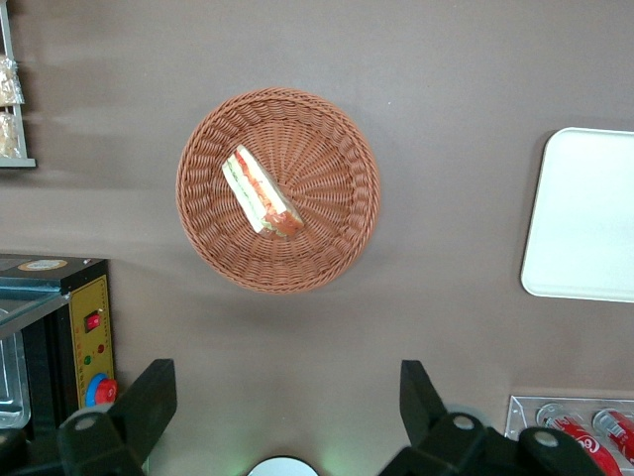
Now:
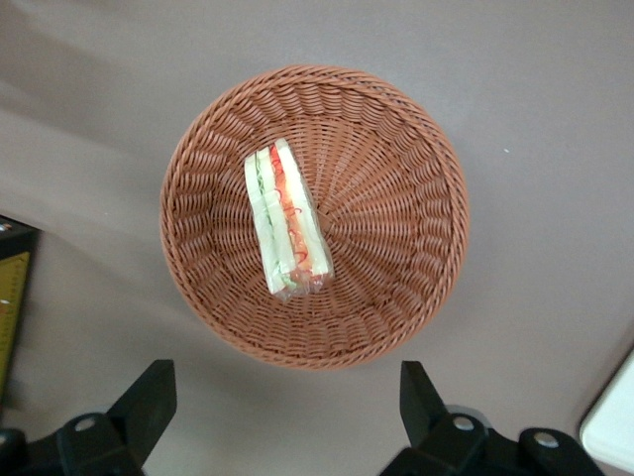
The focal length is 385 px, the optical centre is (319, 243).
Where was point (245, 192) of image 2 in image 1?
[228, 187]
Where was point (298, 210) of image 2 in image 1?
[260, 182]
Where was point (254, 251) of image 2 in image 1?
[247, 225]
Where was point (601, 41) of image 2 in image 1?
[421, 14]
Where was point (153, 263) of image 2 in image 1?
[186, 257]
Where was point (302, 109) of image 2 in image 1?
[247, 122]
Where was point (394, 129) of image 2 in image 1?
[307, 114]
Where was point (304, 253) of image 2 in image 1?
[269, 203]
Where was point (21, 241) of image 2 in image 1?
[99, 266]
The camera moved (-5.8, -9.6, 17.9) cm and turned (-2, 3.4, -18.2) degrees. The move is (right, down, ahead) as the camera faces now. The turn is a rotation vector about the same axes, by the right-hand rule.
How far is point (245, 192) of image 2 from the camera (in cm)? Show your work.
In image 1: (228, 187)
Lens distortion: small
With the camera's turn undone = (228, 187) rotated by (2, -3.4, 18.2) degrees = (228, 143)
Disparity in y = 143 - 192 = -49 px
Pixels from centre = 143 - 243 = -100 px
Depth = (focal length * move down - pixels from centre * move ahead) / disparity = (385 * (-9.6) - (-100) * 17.9) / (-49) = (-3696 - (-1790)) / (-49) = -1906 / (-49) = 38.9 cm
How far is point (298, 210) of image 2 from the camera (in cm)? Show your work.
In image 1: (260, 182)
Lens distortion: small
With the camera's turn undone = (260, 182) rotated by (2, -3.4, 18.2) degrees = (261, 148)
Disparity in y = 148 - 210 = -62 px
Pixels from centre = 148 - 243 = -95 px
Depth = (focal length * move down - pixels from centre * move ahead) / disparity = (385 * (-9.6) - (-95) * 17.9) / (-62) = (-3696 - (-1700.5)) / (-62) = -1995.5 / (-62) = 32.2 cm
